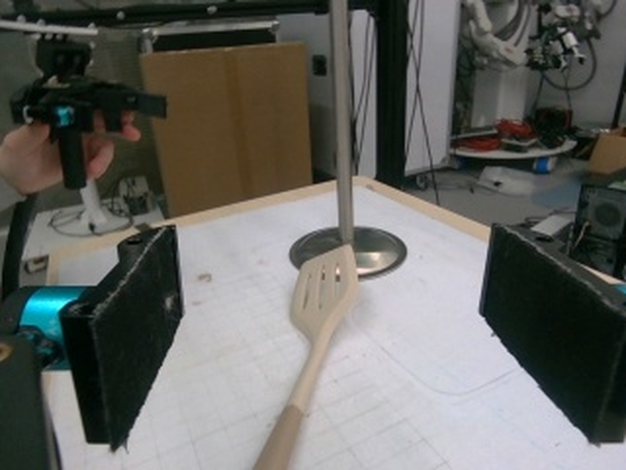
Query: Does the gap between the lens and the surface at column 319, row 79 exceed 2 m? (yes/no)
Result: yes
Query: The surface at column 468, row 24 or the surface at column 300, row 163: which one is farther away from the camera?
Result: surface at column 468, row 24
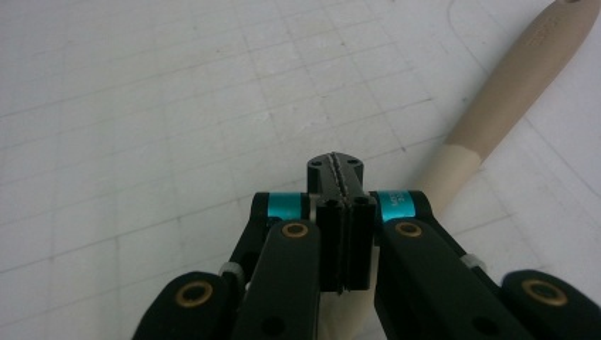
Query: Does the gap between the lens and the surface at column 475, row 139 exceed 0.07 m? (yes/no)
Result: yes
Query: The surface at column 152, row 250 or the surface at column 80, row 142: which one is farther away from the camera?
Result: surface at column 80, row 142
